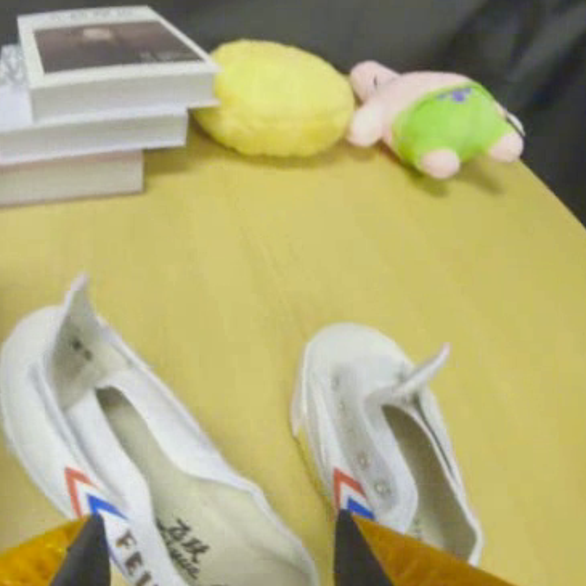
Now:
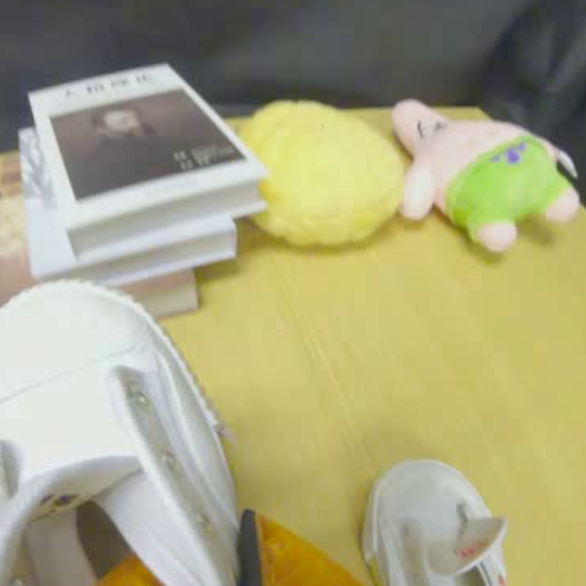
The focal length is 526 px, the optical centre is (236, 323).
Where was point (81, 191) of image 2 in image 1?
[49, 68]
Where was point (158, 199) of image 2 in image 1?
[118, 77]
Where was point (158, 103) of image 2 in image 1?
[133, 27]
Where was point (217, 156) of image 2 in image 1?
[179, 57]
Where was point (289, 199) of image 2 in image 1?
[241, 101]
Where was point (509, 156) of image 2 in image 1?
[455, 96]
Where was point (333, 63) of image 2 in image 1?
[301, 30]
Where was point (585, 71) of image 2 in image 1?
[546, 64]
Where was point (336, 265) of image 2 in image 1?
[281, 176]
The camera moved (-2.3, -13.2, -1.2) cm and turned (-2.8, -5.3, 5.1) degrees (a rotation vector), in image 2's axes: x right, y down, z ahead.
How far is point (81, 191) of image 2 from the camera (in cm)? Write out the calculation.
Match in image 1: (49, 68)
Lens distortion: too large to triangulate
Estimated depth: about 39.7 cm
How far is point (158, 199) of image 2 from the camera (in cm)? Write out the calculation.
Match in image 1: (118, 77)
Lens distortion: too large to triangulate
Estimated depth: about 38.8 cm
